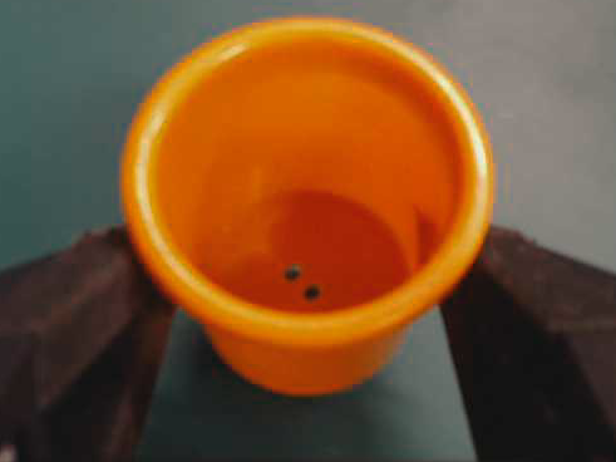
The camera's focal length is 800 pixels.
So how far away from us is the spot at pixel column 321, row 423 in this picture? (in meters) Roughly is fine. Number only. 0.16
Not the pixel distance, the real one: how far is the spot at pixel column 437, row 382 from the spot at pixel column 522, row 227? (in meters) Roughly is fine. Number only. 0.04
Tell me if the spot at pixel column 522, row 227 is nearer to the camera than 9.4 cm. No.
